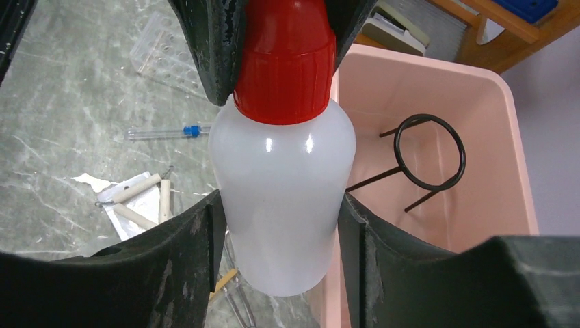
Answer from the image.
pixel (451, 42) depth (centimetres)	52.1
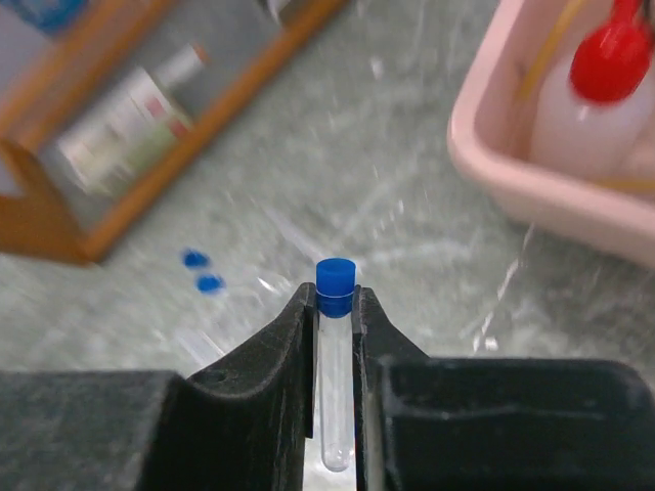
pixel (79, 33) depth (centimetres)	30.7
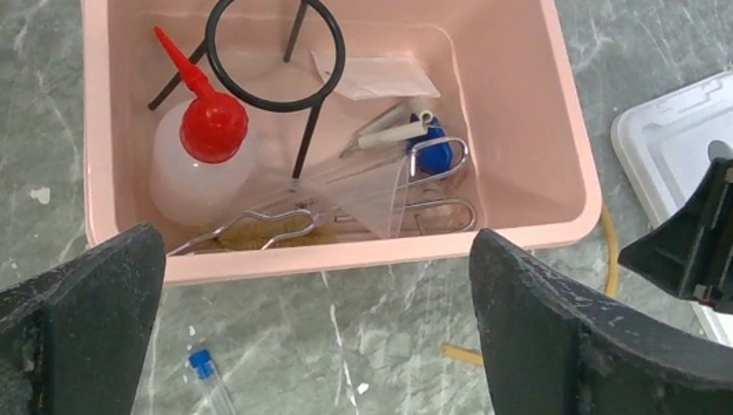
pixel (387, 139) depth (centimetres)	45.0
